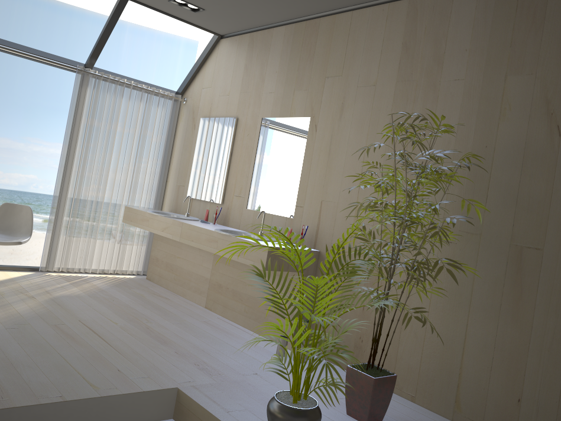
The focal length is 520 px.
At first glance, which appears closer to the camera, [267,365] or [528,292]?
[528,292]

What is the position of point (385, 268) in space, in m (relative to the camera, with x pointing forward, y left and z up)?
(2.88, -0.57, -0.31)

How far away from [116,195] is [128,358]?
266cm

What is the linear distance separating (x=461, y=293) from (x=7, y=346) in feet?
8.90

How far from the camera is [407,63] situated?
369 centimetres

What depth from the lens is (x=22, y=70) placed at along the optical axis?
1392 cm

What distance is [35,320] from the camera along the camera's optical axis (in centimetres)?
369

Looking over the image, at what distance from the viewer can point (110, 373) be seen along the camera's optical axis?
297 centimetres

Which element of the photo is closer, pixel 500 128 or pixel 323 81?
pixel 500 128

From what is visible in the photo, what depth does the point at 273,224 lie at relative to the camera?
4.57m

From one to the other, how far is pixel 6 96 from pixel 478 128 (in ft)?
45.5

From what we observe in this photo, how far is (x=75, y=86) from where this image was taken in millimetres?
5154

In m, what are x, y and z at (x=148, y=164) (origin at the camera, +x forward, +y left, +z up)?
(5.74, 1.46, 0.51)

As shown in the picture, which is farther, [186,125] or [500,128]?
[186,125]

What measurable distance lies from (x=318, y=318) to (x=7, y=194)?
14.1m

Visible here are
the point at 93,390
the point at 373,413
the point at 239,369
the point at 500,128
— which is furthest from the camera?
the point at 239,369

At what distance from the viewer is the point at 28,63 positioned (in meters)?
14.0

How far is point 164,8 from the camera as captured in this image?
4954 millimetres

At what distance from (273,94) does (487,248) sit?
2450 mm

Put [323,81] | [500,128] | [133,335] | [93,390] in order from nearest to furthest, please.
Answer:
1. [93,390]
2. [500,128]
3. [133,335]
4. [323,81]

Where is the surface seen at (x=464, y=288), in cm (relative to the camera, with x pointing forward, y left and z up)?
(321, -111, -47)

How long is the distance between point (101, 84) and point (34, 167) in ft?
33.7

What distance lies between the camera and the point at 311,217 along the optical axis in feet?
13.9
